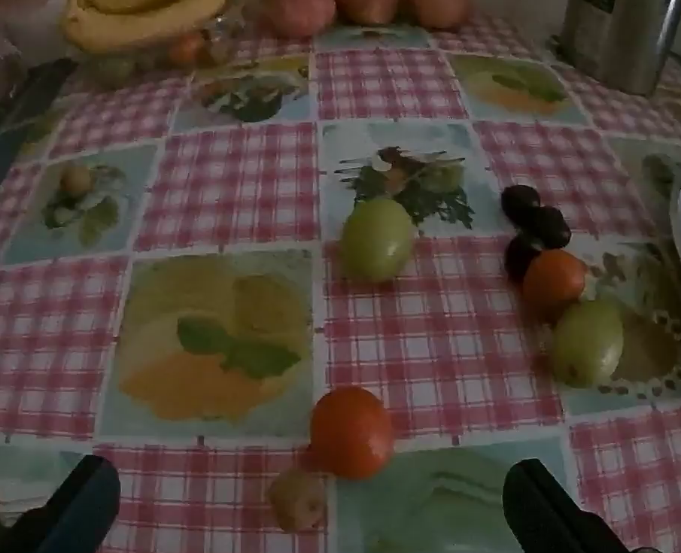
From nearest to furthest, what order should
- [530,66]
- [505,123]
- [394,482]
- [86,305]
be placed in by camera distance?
[394,482], [86,305], [505,123], [530,66]

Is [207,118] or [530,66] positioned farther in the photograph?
[530,66]

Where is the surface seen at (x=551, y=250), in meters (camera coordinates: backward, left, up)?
(-0.237, -0.117, 0.016)

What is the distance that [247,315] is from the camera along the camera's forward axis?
251 mm

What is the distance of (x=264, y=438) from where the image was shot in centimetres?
21.0

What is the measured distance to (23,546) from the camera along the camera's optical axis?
0.188 feet

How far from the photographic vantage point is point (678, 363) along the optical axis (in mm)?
226

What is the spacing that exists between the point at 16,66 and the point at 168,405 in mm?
539

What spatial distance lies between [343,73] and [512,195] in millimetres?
205

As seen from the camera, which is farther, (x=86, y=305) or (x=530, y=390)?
(x=86, y=305)

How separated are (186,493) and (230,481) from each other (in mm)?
23

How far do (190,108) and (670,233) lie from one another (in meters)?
0.406

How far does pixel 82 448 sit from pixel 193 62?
0.380 m

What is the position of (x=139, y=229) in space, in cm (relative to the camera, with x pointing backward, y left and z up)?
(-29.3, 13.6, 3.4)

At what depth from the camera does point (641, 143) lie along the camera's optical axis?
13.76 inches

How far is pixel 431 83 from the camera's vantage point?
0.385 metres

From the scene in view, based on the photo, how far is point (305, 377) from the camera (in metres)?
0.229

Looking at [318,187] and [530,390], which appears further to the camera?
[318,187]

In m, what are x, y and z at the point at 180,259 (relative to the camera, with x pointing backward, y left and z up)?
(-0.276, 0.099, 0.011)

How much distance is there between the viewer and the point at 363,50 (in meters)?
0.425

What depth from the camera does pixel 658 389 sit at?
21.7 centimetres

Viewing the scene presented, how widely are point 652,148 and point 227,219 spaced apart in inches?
14.81

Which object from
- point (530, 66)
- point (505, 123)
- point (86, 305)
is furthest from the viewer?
point (530, 66)
